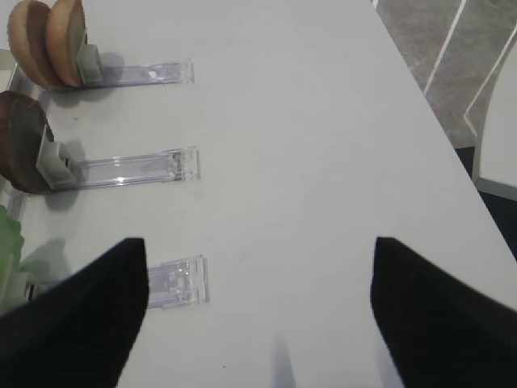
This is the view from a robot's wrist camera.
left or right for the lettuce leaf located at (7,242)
Left
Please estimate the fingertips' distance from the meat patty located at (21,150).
About 0.244 m
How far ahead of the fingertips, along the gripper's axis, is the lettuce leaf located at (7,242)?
About 0.118 m
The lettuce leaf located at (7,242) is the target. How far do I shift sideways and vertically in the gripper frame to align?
Left 0.160 m and down 0.061 m
